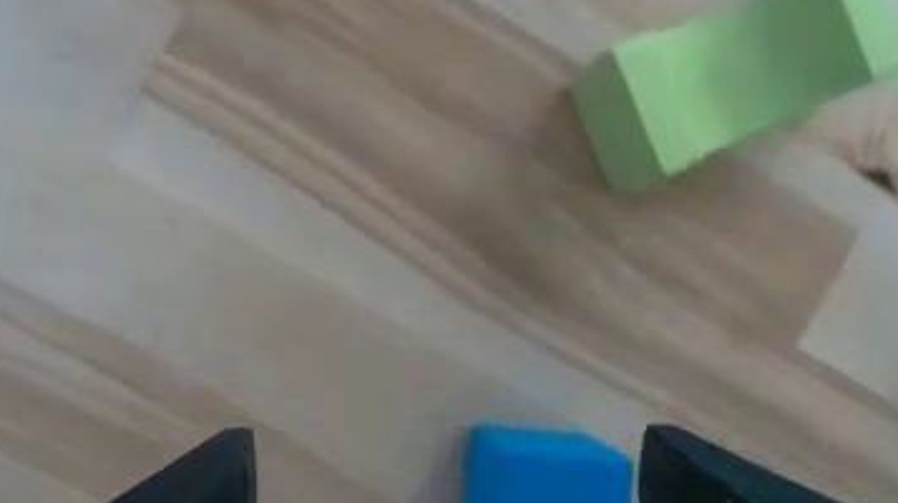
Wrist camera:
* **the light green block at <720, 79> depth value:** 18.1 centimetres
* **the light green block at <720, 79> grip opening:** 2.8 centimetres
